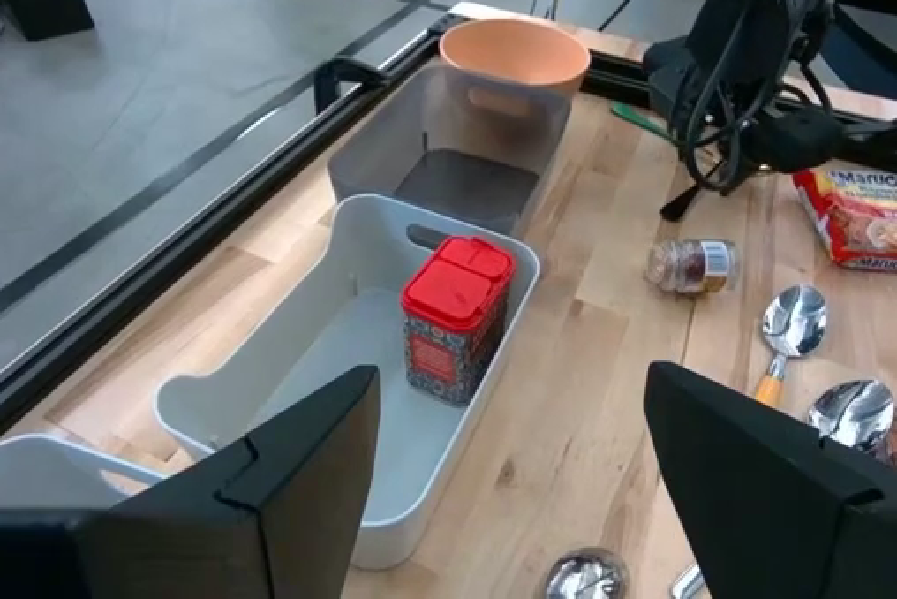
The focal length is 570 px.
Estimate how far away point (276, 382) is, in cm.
35.8
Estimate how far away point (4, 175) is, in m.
1.948
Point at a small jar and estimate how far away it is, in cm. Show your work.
Position in the image: (693, 265)
Edges: (647, 266), (733, 266)
Size in the image = 733 - 647 = 86 px
Physical size ≈ 6.2 cm
Depth = focal length · physical size / size in the image = 570 · 6.2 / 86 = 41.1 cm
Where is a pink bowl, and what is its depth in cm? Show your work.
Position in the image: (514, 52)
Edges: (440, 46), (588, 55)
Size in the image = √((588 - 440)² + (55 - 46)²) = 148 px
Physical size ≈ 15.2 cm
Depth = focal length · physical size / size in the image = 570 · 15.2 / 148 = 58.5 cm
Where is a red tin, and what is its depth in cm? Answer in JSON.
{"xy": [456, 313], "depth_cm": 30.5}
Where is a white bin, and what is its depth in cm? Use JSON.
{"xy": [318, 317], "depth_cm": 38.6}
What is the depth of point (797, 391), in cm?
38.9
